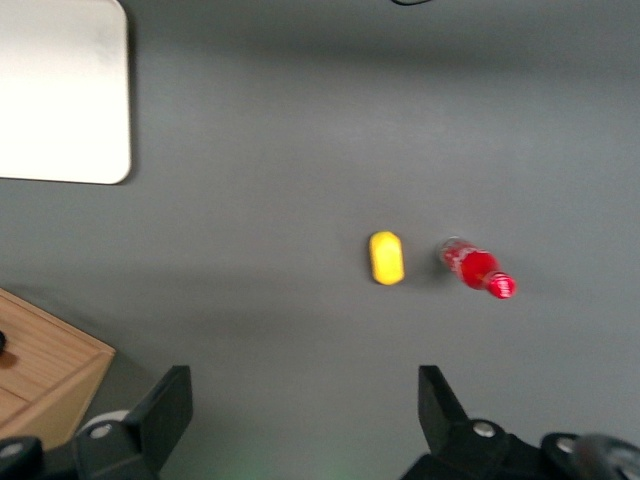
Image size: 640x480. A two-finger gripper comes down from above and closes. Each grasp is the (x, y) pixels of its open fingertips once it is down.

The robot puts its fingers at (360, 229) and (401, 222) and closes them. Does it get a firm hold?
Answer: No

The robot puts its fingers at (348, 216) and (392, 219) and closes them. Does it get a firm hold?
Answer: No

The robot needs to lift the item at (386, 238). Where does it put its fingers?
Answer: [[364, 258], [405, 253]]

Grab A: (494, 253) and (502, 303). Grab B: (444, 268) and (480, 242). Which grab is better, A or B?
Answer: A

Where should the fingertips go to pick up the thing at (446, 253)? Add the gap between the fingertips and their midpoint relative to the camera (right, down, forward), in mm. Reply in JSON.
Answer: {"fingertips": [[477, 295], [502, 260]], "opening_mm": 49, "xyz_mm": [192, 44, 446]}

